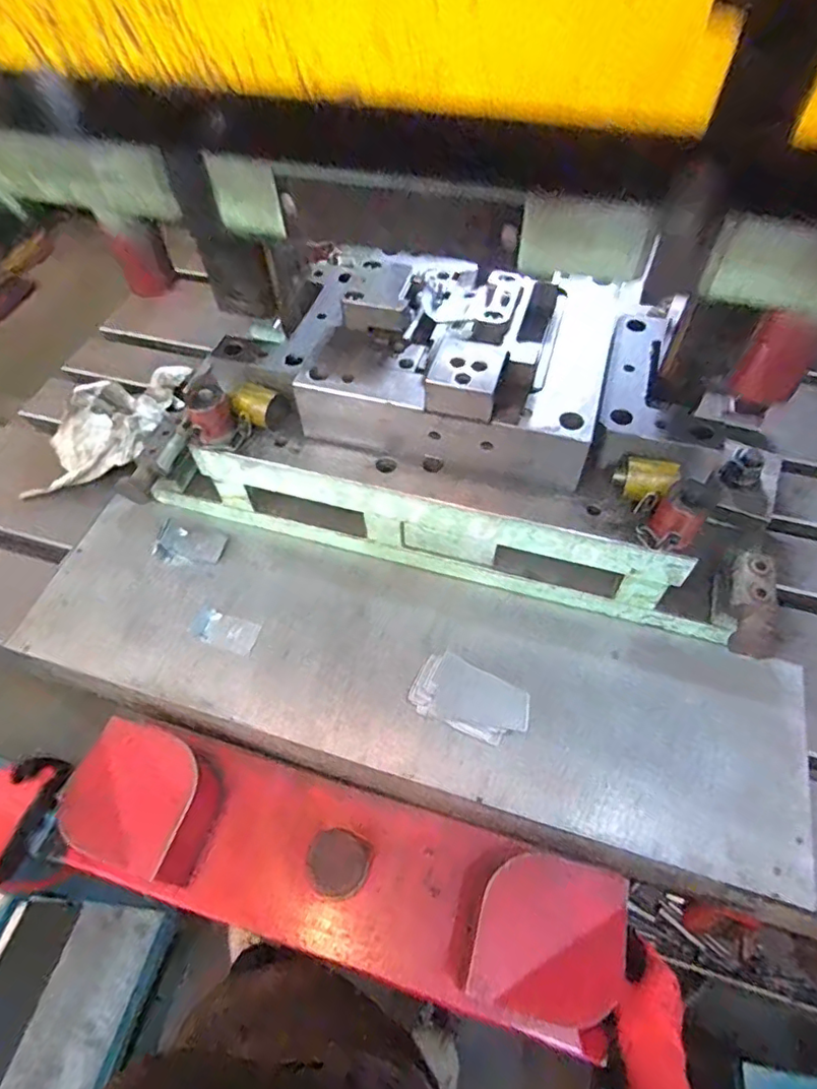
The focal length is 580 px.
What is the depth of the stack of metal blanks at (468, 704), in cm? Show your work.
Endpoints: (416, 674), (527, 729)
Physical span ≈ 11.9 cm
Span in the image = √((527 - 416)² + (729 - 674)²) = 124 px
Depth = focal length × physical span / span in the image = 580 × 11.9 / 124 = 55.7 cm
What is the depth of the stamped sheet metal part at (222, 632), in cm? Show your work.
Endpoints: (193, 621), (256, 642)
Physical span ≈ 7.2 cm
Span in the image = √((256 - 193)² + (642 - 621)²) = 66 px
Depth = focal length × physical span / span in the image = 580 × 7.2 / 66 = 63.3 cm
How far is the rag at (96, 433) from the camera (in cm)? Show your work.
Endpoints: (21, 499), (191, 369)
Physical span ≈ 28.5 cm
Span in the image = √((191 - 21)² + (499 - 369)²) = 214 px
Depth = focal length × physical span / span in the image = 580 × 28.5 / 214 = 77.2 cm
